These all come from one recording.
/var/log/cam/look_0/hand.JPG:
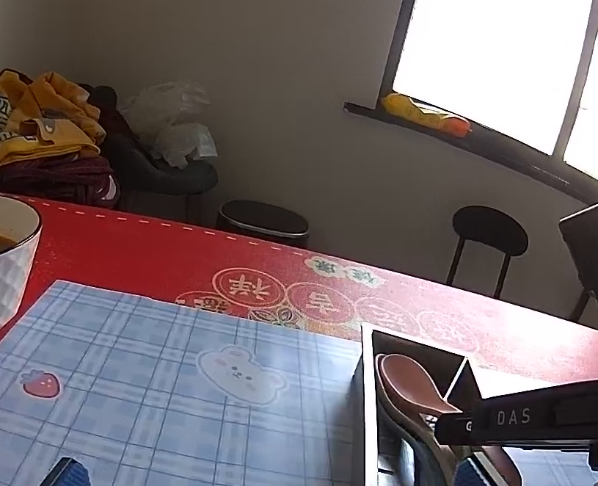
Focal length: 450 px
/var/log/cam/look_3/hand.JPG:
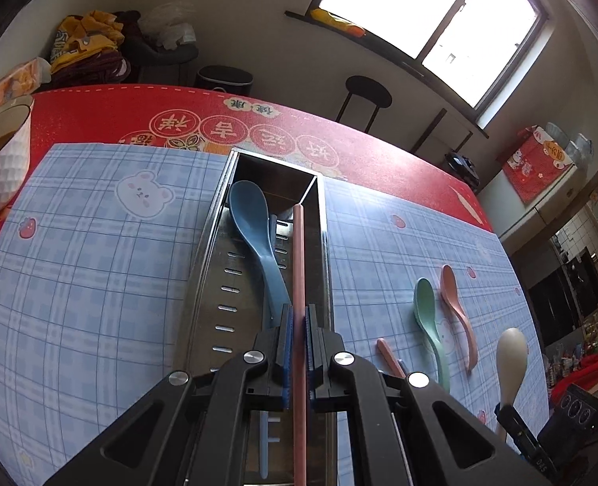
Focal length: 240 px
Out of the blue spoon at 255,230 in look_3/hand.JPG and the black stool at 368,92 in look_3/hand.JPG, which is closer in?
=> the blue spoon
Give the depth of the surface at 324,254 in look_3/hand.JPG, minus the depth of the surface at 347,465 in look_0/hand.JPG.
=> -0.2 ft
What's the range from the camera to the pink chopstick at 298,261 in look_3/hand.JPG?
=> 0.5 ft
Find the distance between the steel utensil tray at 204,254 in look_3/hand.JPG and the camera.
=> 0.5 ft
